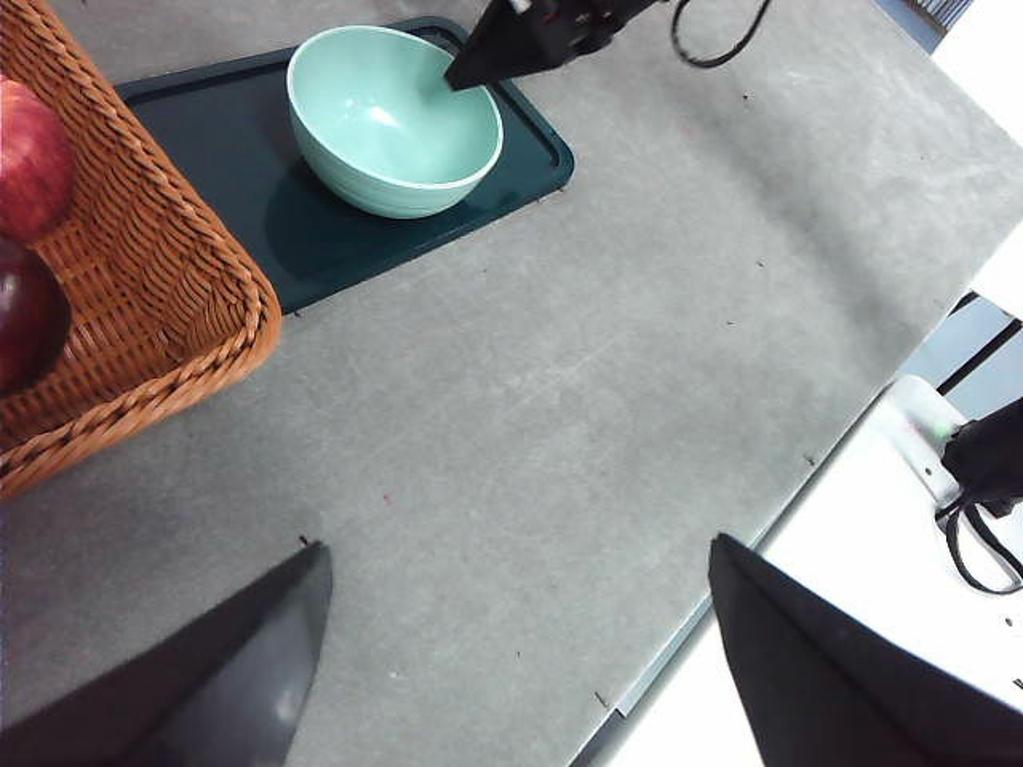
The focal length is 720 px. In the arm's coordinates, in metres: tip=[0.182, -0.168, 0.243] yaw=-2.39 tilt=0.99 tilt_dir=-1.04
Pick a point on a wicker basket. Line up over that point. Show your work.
Wicker basket: at (176, 307)
Going straight down, the gripper lands at: (354, 749)
Gap right in the image: about -0.109 m
Gap up in the image: about 0.173 m
Image right, in the arm's axes = (cos(yaw), sin(yaw)) = (cos(-2.39), sin(-2.39)) = (-0.731, -0.683)
Image up, in the arm's axes = (-sin(yaw), cos(yaw)) = (0.683, -0.731)
Move = gap right * image right + gap up * image up = -0.109 * (-0.731, -0.683) + 0.173 * (0.683, -0.731) = (0.198, -0.052) m
Target = tip + move = (0.182, -0.168) + (0.198, -0.052) = (0.380, -0.220) m
Distance to move = sqrt(0.198^2 + (-0.052)^2) = 0.205 m
Already lined up (within 0.02 m)? 0.205 >= 0.02, so no
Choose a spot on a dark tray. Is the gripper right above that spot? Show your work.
Dark tray: at (218, 119)
Going straight down, the gripper lands at: (354, 749)
Gap right in the image: about -0.125 m
Gap up in the image: about 0.323 m
Image right, in the arm's axes = (cos(yaw), sin(yaw)) = (cos(-2.39), sin(-2.39)) = (-0.731, -0.683)
Image up, in the arm's axes = (-sin(yaw), cos(yaw)) = (0.683, -0.731)
Move = gap right * image right + gap up * image up = -0.125 * (-0.731, -0.683) + 0.323 * (0.683, -0.731) = (0.312, -0.151) m
Target = tip + move = (0.182, -0.168) + (0.312, -0.151) = (0.494, -0.319) m
Distance to move = sqrt(0.312^2 + (-0.151)^2) = 0.347 m
Lined up (within 0.02 m)? 0.347 >= 0.02, so no
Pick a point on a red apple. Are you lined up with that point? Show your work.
Red apple: at (37, 160)
Going straight down, the gripper lands at: (354, 749)
Gap right in the image: about -0.167 m
Gap up in the image: about 0.198 m
Image right, in the arm's axes = (cos(yaw), sin(yaw)) = (cos(-2.39), sin(-2.39)) = (-0.731, -0.683)
Image up, in the arm's axes = (-sin(yaw), cos(yaw)) = (0.683, -0.731)
Move = gap right * image right + gap up * image up = -0.167 * (-0.731, -0.683) + 0.198 * (0.683, -0.731) = (0.257, -0.031) m
Target = tip + move = (0.182, -0.168) + (0.257, -0.031) = (0.439, -0.199) m
Distance to move = sqrt(0.257^2 + (-0.031)^2) = 0.259 m
Lined up (within 0.02 m)? 0.259 >= 0.02, so no
